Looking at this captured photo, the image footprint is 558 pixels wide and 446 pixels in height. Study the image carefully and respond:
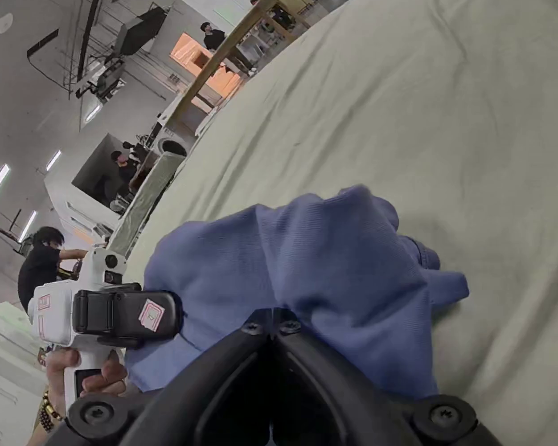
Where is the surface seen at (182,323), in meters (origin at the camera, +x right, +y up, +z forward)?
(-0.066, -0.070, 0.159)

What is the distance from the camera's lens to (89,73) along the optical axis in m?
4.539

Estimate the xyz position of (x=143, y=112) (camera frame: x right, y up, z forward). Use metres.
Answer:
(-4.131, 3.303, 6.483)

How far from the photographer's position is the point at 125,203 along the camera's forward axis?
608.5 cm

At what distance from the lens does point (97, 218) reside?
19.373 ft

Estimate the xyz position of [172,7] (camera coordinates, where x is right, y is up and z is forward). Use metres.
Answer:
(-2.900, 5.841, 4.772)

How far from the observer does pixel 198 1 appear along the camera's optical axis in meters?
4.855

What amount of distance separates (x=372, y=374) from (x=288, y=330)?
0.121 ft

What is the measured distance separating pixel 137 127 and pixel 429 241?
318.65 inches

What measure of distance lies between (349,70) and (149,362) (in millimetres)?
388

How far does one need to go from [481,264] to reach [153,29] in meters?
8.222

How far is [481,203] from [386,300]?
72 mm

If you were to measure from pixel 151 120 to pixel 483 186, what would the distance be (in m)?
8.213

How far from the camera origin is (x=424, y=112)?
155mm

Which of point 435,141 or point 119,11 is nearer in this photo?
point 435,141

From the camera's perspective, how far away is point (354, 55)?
0.301 metres

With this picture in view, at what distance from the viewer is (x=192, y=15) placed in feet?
16.339

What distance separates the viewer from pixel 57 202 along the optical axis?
18.624ft

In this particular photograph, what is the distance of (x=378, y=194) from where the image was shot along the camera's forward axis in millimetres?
156

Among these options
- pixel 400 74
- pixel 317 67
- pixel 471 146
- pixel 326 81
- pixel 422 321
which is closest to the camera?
pixel 422 321

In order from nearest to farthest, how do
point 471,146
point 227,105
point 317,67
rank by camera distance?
point 471,146
point 317,67
point 227,105

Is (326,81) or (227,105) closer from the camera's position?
(326,81)

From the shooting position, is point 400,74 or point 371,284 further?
point 400,74
